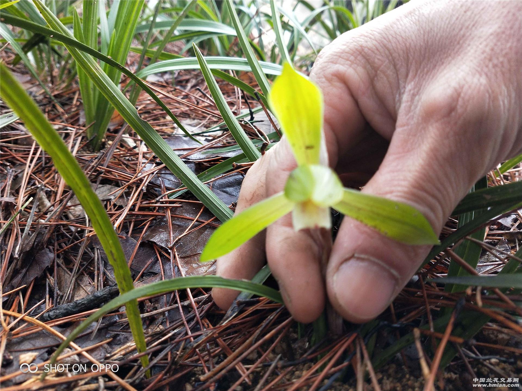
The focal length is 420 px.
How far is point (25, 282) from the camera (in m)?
0.166
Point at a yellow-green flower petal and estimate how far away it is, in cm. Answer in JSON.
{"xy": [388, 218], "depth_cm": 10.4}
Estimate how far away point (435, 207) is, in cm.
12.0
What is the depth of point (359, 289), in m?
0.118
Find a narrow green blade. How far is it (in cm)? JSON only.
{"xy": [169, 288], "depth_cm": 11.8}
